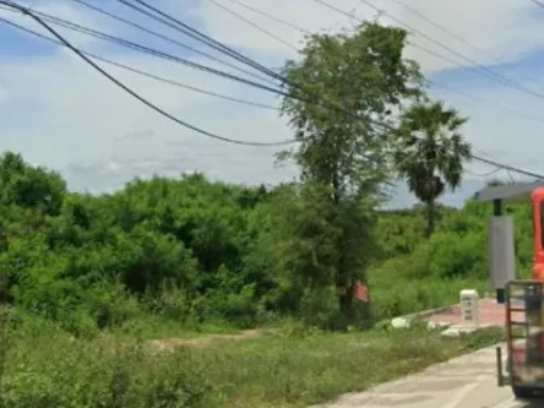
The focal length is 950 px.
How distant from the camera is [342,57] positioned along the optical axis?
25.3 meters

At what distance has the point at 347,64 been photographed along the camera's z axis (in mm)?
25229

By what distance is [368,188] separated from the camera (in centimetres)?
2576

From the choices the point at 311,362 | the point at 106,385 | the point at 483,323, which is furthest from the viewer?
the point at 483,323

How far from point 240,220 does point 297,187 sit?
24.1ft

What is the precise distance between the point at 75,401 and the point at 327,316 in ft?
52.3

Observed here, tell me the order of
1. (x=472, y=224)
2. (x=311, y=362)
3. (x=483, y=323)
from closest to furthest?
(x=311, y=362) < (x=483, y=323) < (x=472, y=224)

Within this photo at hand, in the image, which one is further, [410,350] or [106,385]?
[410,350]

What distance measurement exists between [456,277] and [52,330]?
83.8ft

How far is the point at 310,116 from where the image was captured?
25.5 metres

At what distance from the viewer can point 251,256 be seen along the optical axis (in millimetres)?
31621

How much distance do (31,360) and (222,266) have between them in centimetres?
1809

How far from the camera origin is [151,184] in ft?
110

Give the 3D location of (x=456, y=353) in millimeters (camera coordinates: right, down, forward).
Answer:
(3602, 2917, 18636)

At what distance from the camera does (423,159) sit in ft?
162

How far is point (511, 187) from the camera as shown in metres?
18.2

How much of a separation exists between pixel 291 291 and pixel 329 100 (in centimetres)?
741

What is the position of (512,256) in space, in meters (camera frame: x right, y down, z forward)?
(4.91, 1.08, 19.29)

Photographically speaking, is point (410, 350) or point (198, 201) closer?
point (410, 350)

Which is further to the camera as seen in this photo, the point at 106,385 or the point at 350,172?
the point at 350,172

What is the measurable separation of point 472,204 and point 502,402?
40.3 metres

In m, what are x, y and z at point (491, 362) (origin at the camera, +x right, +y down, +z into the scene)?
(3.94, 2.84, 17.12)

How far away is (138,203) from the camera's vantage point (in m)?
31.5
